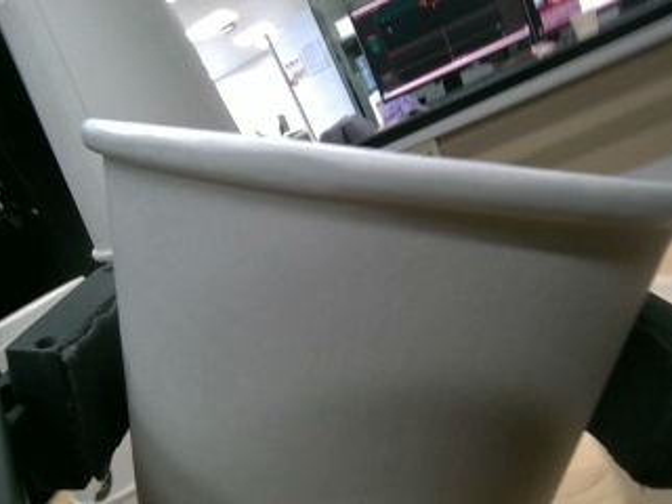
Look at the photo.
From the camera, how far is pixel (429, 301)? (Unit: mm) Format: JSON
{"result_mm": 51}
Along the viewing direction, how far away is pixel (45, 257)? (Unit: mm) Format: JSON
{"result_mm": 1335}
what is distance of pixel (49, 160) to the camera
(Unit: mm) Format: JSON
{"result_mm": 1357}
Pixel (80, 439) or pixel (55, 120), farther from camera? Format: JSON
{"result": "pixel (55, 120)"}
